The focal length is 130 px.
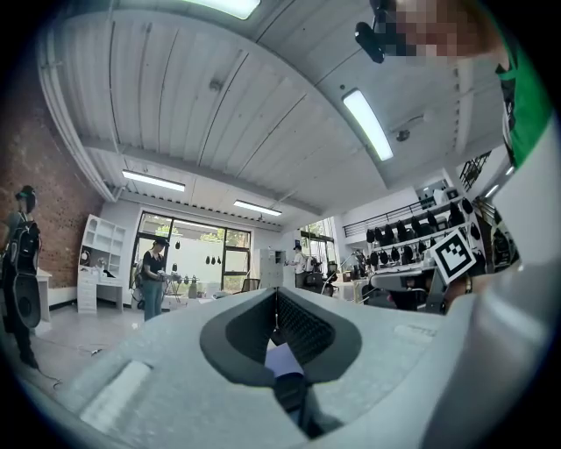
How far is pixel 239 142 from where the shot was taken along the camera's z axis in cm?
171.7

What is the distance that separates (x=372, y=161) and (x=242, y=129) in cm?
211.2

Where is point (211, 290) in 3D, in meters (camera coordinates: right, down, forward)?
(-1.926, 1.999, 3.373)

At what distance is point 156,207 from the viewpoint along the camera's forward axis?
9.665ft

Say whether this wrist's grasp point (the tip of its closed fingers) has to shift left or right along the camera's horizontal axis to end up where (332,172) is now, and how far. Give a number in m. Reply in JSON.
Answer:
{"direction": "right", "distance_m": 1.060}

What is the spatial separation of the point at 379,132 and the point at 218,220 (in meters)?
4.433

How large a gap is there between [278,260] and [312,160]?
339.3cm

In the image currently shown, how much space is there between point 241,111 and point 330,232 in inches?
226.77

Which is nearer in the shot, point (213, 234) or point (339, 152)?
point (339, 152)

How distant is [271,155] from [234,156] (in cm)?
59.6

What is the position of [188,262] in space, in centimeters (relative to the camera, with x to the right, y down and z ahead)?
(-262.1, 118.4, 334.9)

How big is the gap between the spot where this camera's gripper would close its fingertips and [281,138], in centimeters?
201.8

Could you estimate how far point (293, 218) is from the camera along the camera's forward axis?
471.3cm

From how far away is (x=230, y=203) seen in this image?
137.39 inches

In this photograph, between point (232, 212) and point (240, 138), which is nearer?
point (240, 138)

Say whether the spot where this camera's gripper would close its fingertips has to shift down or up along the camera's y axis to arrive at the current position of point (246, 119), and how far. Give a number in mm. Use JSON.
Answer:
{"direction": "up", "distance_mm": 1337}

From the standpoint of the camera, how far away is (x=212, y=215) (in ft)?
12.418

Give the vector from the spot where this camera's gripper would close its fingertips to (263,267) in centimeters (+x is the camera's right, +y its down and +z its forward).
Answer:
(-46.8, 136.8, 393.9)

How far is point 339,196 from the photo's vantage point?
10.785 ft

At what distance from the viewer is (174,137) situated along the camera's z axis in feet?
4.695

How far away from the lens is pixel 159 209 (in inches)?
119.20

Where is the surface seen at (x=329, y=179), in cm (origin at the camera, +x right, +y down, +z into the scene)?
(106.7, -89.5, 259.1)

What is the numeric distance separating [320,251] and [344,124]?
5.168 metres

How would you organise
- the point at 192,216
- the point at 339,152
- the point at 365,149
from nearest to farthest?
the point at 365,149 → the point at 339,152 → the point at 192,216

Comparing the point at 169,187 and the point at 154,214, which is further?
the point at 154,214

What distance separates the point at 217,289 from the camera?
3.468m

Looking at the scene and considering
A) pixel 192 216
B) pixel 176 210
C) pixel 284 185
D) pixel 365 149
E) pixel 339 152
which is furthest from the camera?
pixel 192 216
